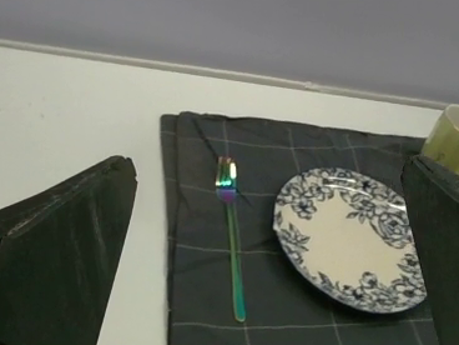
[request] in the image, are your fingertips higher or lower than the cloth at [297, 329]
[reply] higher
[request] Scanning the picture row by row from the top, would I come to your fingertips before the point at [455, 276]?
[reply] yes
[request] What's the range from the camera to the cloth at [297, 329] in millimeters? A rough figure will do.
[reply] approximately 492 millimeters
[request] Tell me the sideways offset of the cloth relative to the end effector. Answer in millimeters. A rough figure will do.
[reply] right by 16 millimeters
